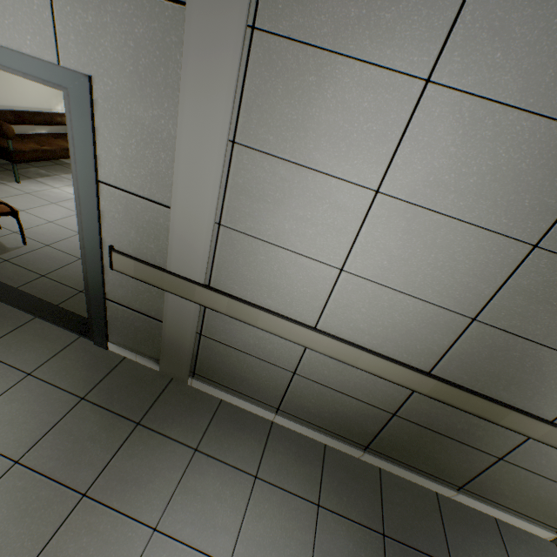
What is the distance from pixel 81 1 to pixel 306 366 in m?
2.50

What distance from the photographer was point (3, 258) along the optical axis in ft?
10.7

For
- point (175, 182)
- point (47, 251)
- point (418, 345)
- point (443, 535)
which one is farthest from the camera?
point (47, 251)

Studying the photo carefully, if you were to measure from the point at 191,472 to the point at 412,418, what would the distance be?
5.50ft

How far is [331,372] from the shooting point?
6.86 ft

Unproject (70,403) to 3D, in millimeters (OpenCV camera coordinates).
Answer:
(-1622, 976, 2176)

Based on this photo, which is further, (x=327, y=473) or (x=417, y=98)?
(x=327, y=473)

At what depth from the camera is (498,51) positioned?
1104 mm

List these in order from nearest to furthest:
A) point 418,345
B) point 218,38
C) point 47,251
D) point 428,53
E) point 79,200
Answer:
point 428,53 < point 218,38 < point 418,345 < point 79,200 < point 47,251

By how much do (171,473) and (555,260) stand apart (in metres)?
2.66

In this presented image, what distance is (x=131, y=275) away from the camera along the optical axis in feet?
6.88

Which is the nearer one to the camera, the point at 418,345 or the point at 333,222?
the point at 333,222

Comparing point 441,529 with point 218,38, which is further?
point 441,529

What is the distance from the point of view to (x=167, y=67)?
4.71 ft

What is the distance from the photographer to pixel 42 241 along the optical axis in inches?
146

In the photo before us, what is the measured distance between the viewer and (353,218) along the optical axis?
1.54 meters

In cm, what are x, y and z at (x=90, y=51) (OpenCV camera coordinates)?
(-101, -122, 150)

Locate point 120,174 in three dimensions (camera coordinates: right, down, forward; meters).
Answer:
(-1.01, -0.67, 1.79)

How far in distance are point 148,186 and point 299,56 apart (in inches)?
44.9

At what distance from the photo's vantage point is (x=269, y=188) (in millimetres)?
1581

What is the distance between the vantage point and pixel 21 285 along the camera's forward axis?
118 inches

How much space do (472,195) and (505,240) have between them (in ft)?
0.98

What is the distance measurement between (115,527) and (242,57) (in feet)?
8.86
